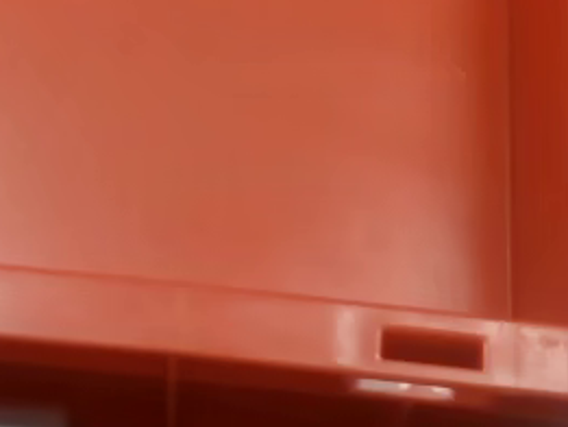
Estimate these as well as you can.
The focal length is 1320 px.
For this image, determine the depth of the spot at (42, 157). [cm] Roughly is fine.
~37 centimeters
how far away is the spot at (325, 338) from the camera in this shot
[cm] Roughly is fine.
~28 centimeters
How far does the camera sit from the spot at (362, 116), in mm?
~386 millimeters
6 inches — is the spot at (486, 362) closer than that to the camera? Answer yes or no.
no
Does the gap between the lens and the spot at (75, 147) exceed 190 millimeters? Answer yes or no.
yes
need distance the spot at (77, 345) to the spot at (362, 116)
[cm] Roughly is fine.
~14 centimeters
